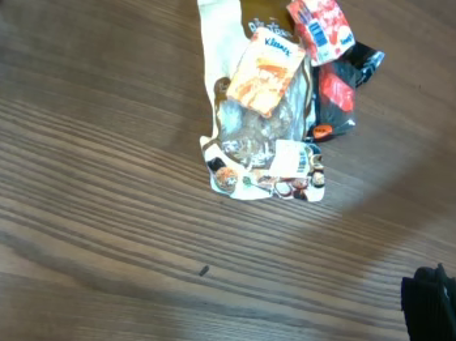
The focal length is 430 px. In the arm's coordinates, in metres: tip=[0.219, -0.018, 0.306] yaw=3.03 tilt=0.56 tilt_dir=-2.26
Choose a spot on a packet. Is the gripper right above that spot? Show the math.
Packet: pixel (324, 32)
Going straight down, the gripper lands at: (85, 178)
Error right in the image ≈ 0.231 m
Error up in the image ≈ 0.149 m
Image right, in the arm's axes = (cos(yaw), sin(yaw)) = (cos(3.03), sin(3.03)) = (-0.994, 0.111)
Image up, in the arm's axes = (-sin(yaw), cos(yaw)) = (-0.111, -0.994)
Move = error right · image right + error up · image up = 0.231 · (-0.994, 0.111) + 0.149 · (-0.111, -0.994) = (-0.246, -0.122) m
Target = tip + move = (0.219, -0.018) + (-0.246, -0.122) = (-0.027, -0.140) m
Length of the move = √((-0.246)² + (-0.122)²) = 0.275 m
Lined up (within 0.02 m)? 0.275 ≥ 0.02, so no
